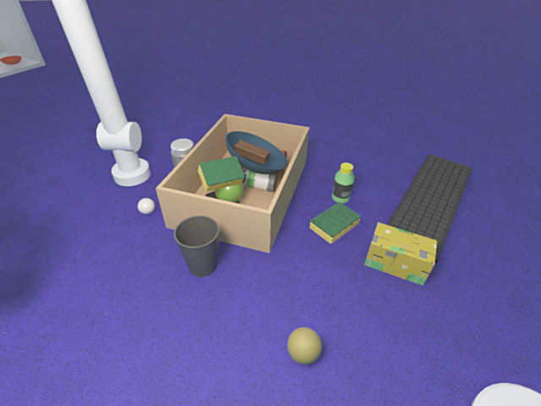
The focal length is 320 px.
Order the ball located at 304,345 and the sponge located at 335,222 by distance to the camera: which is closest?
The ball
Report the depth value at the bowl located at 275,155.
916 mm
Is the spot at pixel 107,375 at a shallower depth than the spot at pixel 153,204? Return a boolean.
True
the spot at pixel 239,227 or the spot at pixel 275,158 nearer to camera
The spot at pixel 239,227
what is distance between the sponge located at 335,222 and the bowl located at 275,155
272 mm
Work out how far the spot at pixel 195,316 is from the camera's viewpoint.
607 mm
